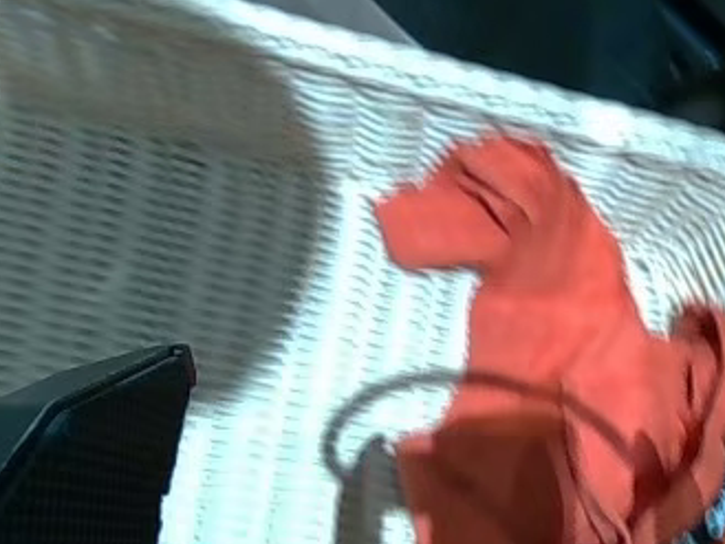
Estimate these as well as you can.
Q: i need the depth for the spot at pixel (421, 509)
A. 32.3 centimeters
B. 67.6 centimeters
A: A
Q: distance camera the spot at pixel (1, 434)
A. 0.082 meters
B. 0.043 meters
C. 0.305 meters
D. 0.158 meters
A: A
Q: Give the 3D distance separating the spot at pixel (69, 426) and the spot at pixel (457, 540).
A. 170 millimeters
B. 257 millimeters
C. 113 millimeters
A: B
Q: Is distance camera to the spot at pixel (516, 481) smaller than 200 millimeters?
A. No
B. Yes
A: A
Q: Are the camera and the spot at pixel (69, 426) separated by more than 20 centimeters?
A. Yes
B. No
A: B
